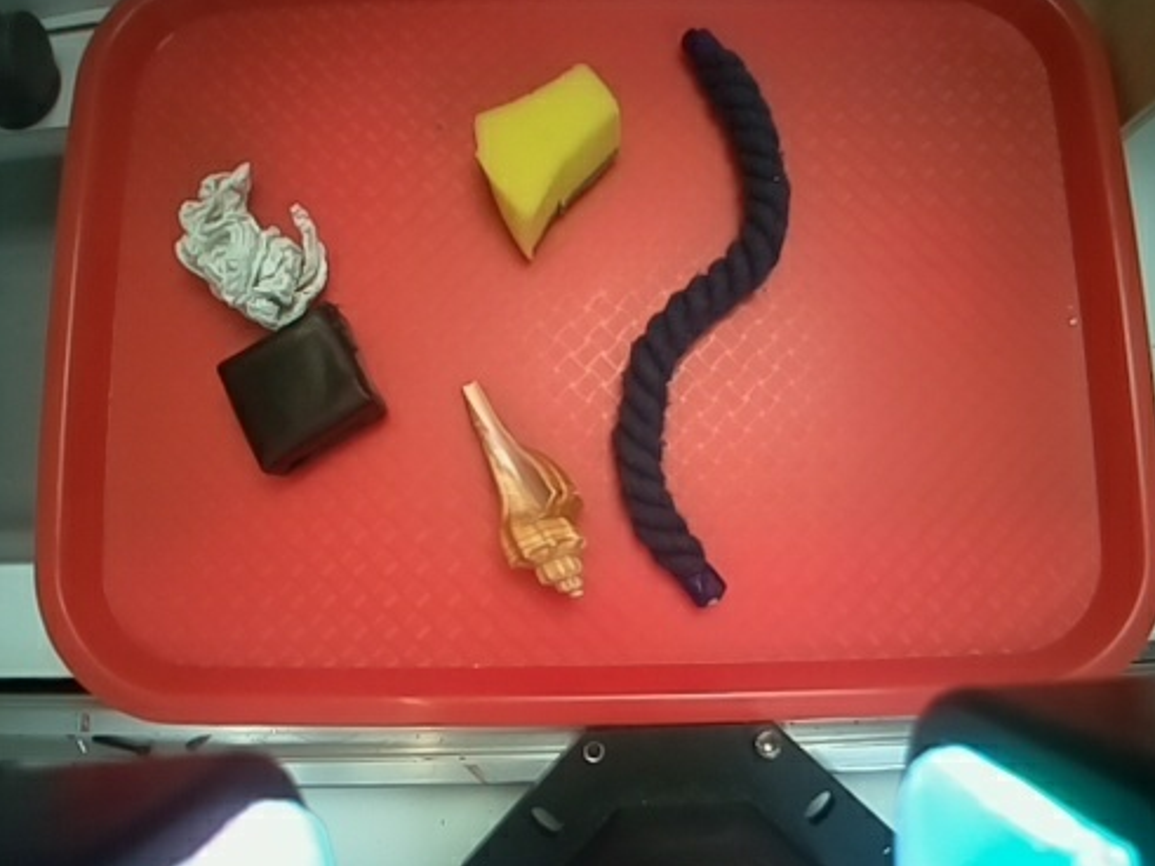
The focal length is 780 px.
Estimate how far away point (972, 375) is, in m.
0.296
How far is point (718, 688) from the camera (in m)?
0.267
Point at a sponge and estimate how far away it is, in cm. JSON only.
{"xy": [546, 156], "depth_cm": 26.8}
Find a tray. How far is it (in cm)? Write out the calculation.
Position in the image: (967, 596)
Edges: (50, 329), (1144, 329)
Apparent size = 1144 - 50 = 1094 px
Real size ~ 40.9 cm
Depth = focal length * real size / apparent size = 780 * 40.9 / 1094 = 29.2 cm
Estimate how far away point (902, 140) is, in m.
0.303
